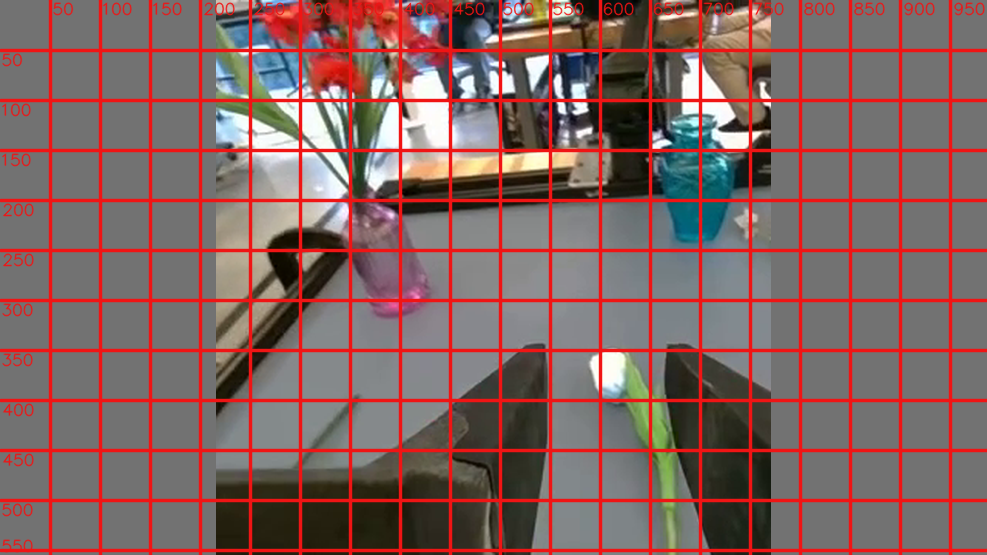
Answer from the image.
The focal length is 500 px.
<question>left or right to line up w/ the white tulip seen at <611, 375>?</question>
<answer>right</answer>
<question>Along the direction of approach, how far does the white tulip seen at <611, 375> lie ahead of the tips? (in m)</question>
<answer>0.230</answer>
